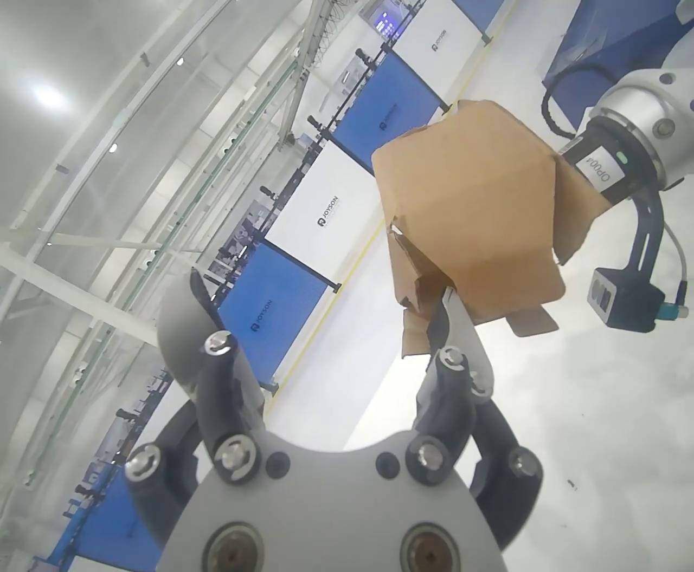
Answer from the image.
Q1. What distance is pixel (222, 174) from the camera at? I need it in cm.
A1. Roughly 494.9 cm from the viewpoint.

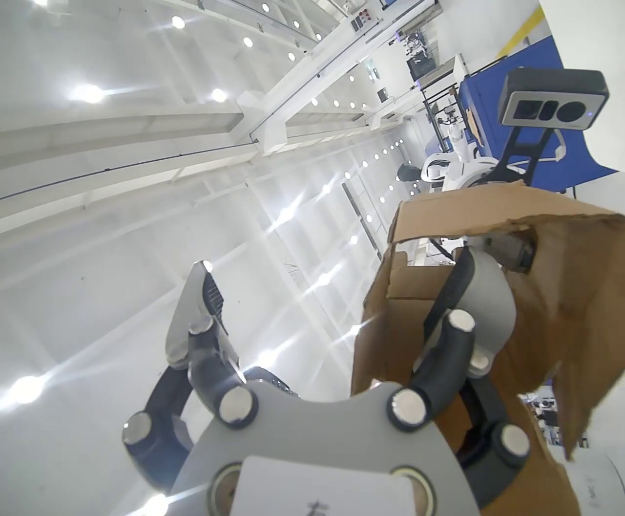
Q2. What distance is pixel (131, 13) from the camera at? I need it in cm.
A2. Roughly 269.1 cm from the viewpoint.

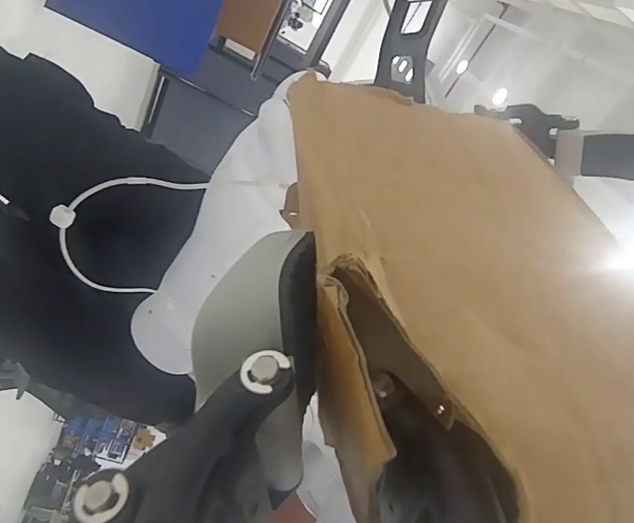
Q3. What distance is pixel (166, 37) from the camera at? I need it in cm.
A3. Roughly 51.6 cm from the viewpoint.

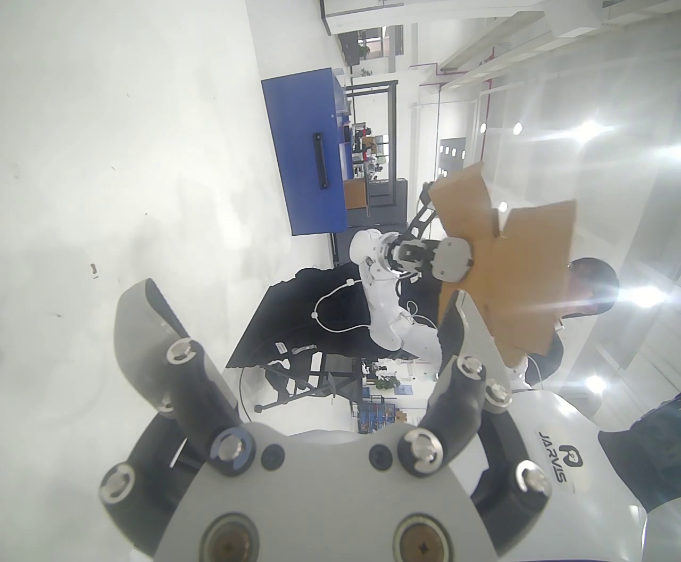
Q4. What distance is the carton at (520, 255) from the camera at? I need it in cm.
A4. Roughly 26.4 cm from the viewpoint.

